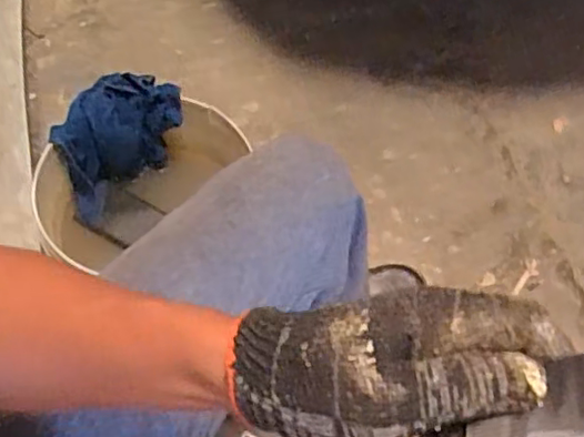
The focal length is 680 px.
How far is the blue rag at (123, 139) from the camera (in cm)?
85.7
